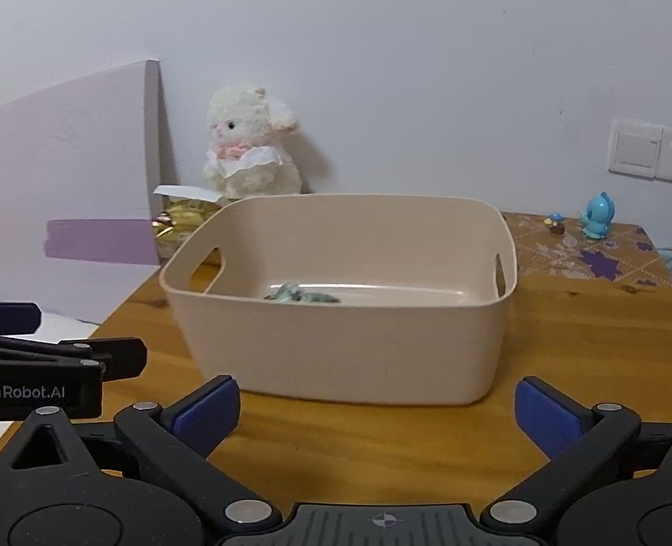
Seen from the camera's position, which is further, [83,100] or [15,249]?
[15,249]

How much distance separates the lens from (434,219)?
18.85 inches

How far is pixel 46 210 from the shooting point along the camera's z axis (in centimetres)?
87.9

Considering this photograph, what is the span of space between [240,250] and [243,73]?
0.38 meters

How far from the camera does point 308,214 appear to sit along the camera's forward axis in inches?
19.96

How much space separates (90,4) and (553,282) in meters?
0.98

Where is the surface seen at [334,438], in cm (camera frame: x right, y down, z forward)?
(-0.3, 13.7, 35.6)

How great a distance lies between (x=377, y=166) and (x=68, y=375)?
654 millimetres

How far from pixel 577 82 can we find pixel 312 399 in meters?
0.59

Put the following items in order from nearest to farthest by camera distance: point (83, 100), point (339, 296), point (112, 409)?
1. point (112, 409)
2. point (339, 296)
3. point (83, 100)

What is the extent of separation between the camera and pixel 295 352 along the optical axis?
0.35 meters

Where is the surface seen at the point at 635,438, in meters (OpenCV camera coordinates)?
(0.061, 0.035, 0.073)

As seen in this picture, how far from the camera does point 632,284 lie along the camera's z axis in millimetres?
498

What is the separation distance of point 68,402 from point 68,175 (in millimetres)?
867

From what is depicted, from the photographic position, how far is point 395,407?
0.38 meters

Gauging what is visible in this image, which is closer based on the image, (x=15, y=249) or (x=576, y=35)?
(x=576, y=35)

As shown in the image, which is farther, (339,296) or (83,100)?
(83,100)

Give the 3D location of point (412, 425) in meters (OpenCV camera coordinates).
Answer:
(0.062, 0.128, 0.360)

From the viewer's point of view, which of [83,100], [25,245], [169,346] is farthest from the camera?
[25,245]

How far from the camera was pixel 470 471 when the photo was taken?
31.1 centimetres

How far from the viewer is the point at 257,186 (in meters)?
0.67

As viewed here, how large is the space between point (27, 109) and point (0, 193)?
25.7 cm

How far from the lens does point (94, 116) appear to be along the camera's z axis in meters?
0.76
